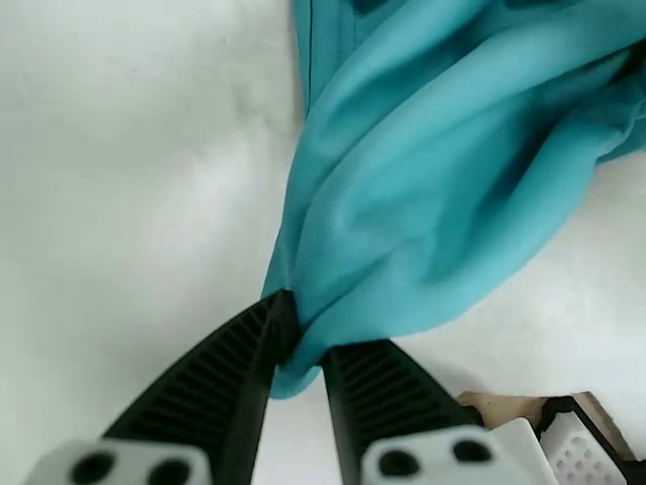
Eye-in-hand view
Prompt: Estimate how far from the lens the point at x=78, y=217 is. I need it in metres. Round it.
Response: ~0.24 m

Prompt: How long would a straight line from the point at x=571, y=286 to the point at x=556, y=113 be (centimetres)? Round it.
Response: ~10 cm

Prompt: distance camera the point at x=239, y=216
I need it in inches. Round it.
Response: ~9 in

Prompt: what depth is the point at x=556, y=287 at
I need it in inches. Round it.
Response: ~9 in

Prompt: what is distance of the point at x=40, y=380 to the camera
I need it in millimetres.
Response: ~281 mm

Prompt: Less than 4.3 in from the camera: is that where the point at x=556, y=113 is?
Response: nope

